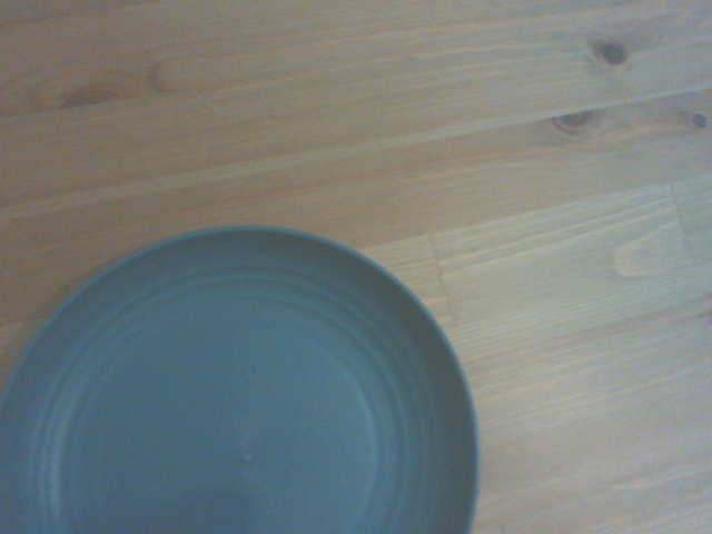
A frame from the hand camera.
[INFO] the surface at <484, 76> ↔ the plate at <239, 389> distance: 20.1 cm
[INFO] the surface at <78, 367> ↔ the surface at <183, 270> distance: 5.9 cm
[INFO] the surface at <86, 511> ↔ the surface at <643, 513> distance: 25.1 cm
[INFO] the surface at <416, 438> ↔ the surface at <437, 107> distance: 16.4 cm
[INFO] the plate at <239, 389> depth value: 29.7 cm
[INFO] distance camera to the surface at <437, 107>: 34.1 cm
